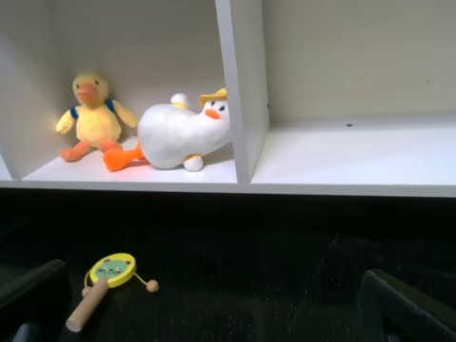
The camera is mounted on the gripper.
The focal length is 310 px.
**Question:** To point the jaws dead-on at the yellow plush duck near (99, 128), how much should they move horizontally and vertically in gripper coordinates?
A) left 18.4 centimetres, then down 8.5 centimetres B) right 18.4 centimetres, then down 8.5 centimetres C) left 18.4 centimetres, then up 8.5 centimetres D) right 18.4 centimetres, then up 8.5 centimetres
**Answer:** A)

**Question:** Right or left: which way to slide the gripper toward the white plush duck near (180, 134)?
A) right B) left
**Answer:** B)

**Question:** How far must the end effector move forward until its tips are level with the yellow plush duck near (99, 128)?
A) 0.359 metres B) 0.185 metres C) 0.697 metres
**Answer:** A)

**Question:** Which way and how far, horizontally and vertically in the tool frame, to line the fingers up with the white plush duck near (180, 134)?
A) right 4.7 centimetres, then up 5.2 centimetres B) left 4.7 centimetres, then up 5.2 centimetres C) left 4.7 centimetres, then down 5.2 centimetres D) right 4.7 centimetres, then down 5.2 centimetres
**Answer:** C)

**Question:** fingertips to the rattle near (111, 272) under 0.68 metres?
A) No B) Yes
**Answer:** B)

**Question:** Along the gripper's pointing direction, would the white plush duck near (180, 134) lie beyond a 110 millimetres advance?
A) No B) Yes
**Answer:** B)

